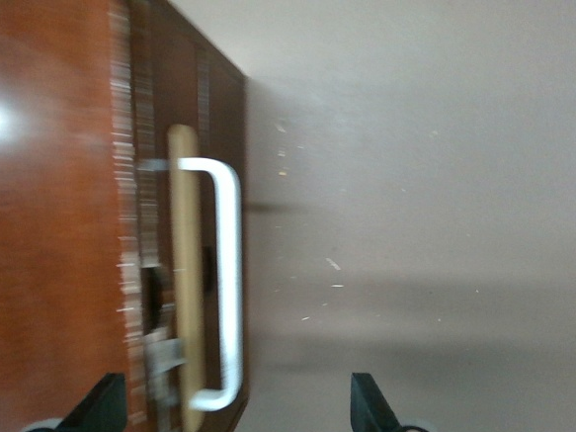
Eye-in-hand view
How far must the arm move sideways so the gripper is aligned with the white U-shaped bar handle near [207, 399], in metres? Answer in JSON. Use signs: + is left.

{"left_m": 0.026}

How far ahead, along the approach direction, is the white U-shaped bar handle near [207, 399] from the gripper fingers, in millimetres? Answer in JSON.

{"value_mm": 80}

